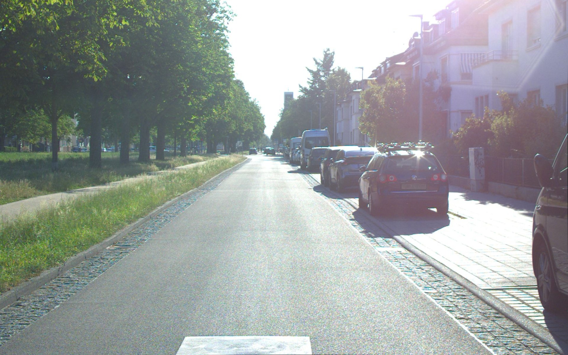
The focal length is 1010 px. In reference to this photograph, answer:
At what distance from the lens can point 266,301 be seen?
34.1 feet

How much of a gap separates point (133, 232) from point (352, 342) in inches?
436

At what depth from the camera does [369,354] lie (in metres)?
7.75

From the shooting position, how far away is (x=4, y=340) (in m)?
8.55

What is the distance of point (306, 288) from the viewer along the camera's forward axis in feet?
37.4

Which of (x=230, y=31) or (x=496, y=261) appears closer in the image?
(x=496, y=261)

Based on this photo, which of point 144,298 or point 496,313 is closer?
point 496,313

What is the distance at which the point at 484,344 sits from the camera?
27.2 feet

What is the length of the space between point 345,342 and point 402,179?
1417cm

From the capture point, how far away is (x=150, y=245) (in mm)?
16926

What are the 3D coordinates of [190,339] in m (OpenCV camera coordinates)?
(-0.76, 1.36, 8.36)

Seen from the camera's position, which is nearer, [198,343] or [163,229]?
[198,343]

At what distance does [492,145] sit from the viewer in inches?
1280

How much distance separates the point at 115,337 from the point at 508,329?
3501 millimetres

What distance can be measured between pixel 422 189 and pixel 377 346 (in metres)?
14.4

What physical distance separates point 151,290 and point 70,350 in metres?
3.46

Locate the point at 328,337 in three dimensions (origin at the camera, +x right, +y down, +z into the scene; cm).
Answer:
(38, 134, 834)

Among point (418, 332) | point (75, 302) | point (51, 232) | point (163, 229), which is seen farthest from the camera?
point (163, 229)

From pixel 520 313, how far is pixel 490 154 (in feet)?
70.7

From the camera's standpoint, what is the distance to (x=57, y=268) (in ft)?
41.5

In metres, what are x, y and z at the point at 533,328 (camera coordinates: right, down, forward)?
(2.23, 1.36, 8.97)

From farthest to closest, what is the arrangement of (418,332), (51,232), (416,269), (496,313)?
(51,232), (416,269), (496,313), (418,332)

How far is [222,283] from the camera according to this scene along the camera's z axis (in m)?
11.7
